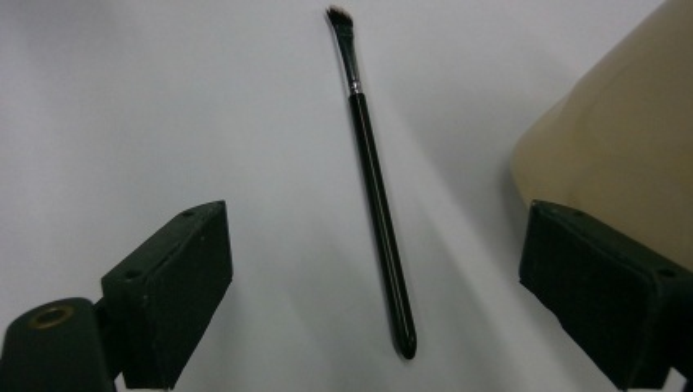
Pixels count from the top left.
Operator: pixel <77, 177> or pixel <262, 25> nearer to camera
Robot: pixel <77, 177>
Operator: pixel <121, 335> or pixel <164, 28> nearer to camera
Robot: pixel <121, 335>
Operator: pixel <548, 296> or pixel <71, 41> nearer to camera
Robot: pixel <548, 296>
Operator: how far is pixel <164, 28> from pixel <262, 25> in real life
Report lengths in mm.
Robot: 44 millimetres
